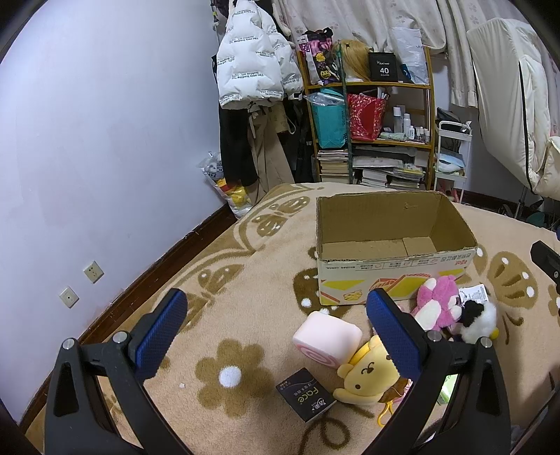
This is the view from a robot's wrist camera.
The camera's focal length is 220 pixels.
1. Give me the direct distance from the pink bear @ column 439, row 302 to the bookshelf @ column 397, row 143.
38.8 inches
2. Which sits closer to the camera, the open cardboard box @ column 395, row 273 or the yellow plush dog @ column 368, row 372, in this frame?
the yellow plush dog
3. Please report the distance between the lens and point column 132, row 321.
13.7 inches
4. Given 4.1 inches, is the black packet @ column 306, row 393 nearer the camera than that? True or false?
false
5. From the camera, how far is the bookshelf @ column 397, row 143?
36.8 inches
